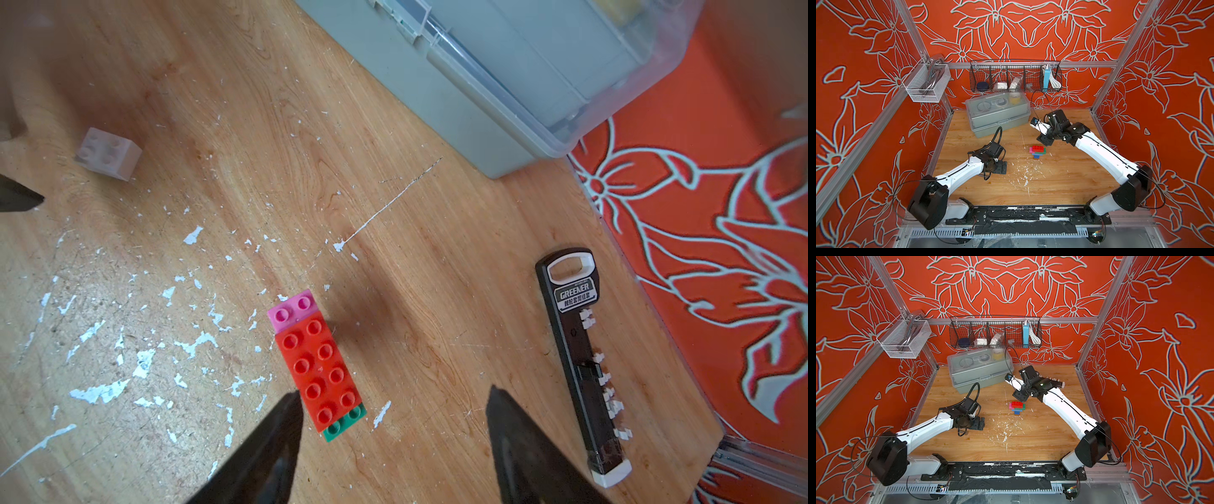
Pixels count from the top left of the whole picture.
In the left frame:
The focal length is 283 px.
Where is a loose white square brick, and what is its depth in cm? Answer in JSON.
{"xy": [108, 154], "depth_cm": 25.2}
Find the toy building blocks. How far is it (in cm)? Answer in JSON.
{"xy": [319, 370], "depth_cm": 18.2}
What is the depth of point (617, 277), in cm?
42.7
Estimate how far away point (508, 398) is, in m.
0.091
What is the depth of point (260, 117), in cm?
31.3
